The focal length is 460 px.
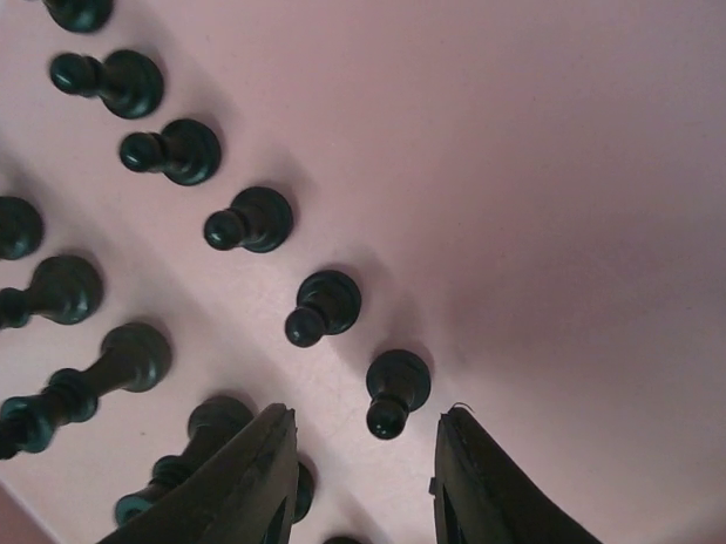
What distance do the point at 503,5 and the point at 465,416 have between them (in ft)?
0.26

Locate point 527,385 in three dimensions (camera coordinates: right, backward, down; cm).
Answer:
(3.8, -10.7, 2.6)

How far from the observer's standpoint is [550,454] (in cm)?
11.0

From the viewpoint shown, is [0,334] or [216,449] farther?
[0,334]

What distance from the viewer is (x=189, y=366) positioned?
0.13m

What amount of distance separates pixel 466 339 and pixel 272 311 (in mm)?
49

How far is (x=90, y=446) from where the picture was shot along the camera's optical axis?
143 millimetres

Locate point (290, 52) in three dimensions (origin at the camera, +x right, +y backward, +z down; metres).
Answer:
(-0.016, -0.101, -0.049)

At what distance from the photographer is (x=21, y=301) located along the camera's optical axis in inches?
4.36

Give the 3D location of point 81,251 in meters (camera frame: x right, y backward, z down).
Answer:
(-0.078, -0.126, -0.006)

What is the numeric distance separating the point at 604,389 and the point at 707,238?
0.126ft

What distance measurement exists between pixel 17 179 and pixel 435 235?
115 millimetres

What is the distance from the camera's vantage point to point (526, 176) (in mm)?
97

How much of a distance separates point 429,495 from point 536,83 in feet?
0.34

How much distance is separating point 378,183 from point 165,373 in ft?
0.26

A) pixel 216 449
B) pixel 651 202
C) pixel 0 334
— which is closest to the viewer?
pixel 651 202

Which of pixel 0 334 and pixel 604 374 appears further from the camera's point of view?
pixel 0 334

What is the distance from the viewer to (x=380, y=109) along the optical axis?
0.328ft

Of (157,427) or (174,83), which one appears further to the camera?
(157,427)

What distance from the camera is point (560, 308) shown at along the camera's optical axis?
0.333 ft

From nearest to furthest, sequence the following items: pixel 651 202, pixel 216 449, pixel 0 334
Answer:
pixel 651 202 → pixel 216 449 → pixel 0 334

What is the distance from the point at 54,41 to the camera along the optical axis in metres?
0.11

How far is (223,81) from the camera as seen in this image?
106 mm
